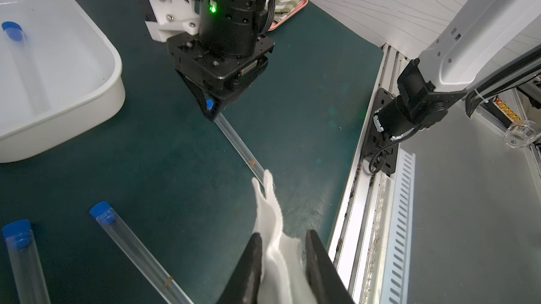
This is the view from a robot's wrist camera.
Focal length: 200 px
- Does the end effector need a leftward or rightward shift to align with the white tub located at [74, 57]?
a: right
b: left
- b
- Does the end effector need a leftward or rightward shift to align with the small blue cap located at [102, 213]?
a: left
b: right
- a
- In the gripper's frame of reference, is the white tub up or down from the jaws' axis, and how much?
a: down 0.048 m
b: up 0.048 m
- b
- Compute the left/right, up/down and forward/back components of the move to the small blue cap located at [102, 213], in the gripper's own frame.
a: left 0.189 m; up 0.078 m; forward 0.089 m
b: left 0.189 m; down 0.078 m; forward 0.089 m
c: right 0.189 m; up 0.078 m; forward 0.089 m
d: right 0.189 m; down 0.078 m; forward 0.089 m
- b
